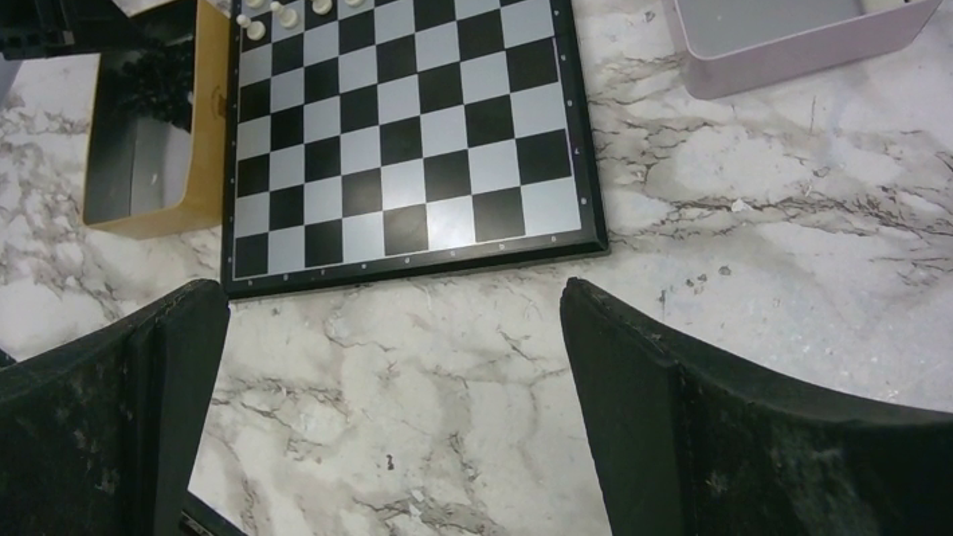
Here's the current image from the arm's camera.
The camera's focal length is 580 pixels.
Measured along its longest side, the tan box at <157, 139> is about 202 mm.
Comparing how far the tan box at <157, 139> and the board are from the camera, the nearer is the board.
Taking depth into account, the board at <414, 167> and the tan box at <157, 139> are 268 mm apart.
